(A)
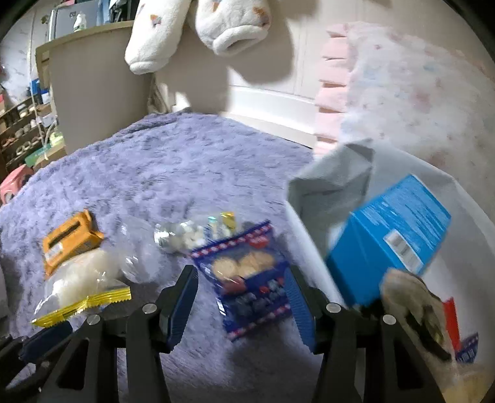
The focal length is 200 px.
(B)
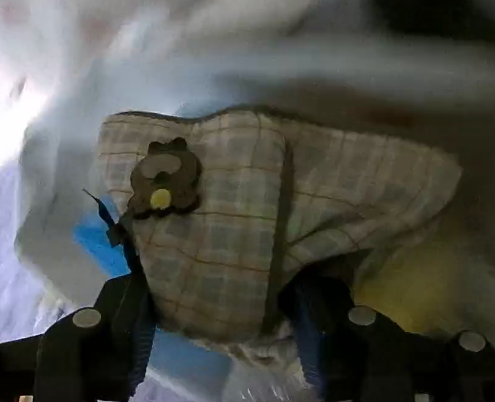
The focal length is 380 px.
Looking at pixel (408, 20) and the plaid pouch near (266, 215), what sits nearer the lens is the plaid pouch near (266, 215).
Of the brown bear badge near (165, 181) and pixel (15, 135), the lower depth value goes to the brown bear badge near (165, 181).
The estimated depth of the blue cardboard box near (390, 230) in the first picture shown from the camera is 9.9 cm.
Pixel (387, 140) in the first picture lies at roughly 19.5 cm from the camera.
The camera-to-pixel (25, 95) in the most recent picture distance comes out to 37.0 cm.
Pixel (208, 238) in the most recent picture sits 9.0 cm from the camera.
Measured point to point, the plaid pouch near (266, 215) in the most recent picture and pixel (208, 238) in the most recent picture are 1.5 cm apart.
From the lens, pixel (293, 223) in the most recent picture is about 8.8 cm away.
